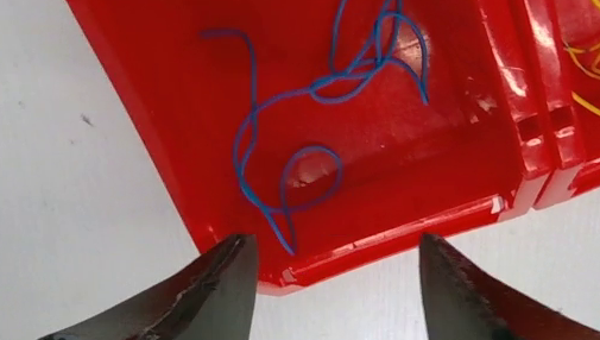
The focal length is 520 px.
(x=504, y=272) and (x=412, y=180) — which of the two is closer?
(x=412, y=180)

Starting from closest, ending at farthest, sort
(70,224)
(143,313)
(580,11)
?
(143,313), (580,11), (70,224)

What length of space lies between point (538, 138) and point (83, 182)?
0.215 m

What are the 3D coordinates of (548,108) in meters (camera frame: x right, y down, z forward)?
(0.077, -0.019, 0.152)

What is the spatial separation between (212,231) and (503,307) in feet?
0.411

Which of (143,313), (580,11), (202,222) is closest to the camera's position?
(143,313)

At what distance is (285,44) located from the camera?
23.0 cm

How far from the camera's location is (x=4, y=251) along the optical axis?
285 millimetres

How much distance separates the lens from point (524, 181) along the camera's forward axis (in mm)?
164

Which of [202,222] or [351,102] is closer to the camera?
[202,222]

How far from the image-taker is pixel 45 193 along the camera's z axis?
270mm

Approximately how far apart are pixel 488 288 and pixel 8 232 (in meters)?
0.267

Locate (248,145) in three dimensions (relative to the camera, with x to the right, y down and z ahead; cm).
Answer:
(-2.4, -1.1, 24.5)

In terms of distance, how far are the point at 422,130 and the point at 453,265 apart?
0.448 ft

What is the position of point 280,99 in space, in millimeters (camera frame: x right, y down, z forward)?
(-9, -32, 238)

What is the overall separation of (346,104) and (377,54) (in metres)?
0.027

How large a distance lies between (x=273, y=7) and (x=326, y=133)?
2.40 inches

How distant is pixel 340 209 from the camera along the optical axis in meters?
0.235

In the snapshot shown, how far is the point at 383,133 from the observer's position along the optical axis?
0.239 m

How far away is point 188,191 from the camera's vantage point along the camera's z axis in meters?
0.184

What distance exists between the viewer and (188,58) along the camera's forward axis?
0.727 ft

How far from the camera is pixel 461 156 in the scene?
22.6 centimetres

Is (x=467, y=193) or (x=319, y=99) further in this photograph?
(x=319, y=99)
